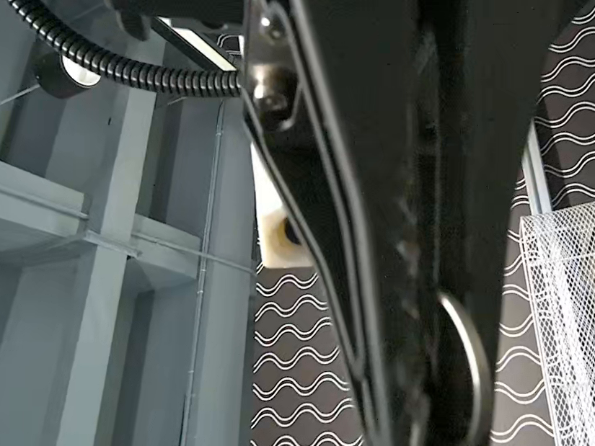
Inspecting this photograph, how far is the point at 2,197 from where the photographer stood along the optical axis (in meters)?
2.097

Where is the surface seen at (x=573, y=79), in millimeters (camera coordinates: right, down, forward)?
(445, -217, 691)

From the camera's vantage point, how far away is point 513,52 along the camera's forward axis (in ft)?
0.220

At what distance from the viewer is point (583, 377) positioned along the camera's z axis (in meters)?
0.499

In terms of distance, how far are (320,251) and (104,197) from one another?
2511 mm

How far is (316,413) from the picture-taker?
0.823m

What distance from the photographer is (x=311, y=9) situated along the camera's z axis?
63mm

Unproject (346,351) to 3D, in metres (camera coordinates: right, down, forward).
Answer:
(0.009, 0.019, 0.082)

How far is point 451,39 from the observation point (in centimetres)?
6.9

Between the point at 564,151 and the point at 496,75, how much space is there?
0.725 m

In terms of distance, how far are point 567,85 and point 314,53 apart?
0.789 meters

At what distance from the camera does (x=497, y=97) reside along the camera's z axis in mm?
67

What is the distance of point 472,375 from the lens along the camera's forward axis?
66 millimetres

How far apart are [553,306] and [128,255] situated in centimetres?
225.5

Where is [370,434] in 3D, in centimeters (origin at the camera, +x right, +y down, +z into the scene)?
(1.1, 2.8, 7.3)

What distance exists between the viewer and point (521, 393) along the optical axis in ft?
2.091
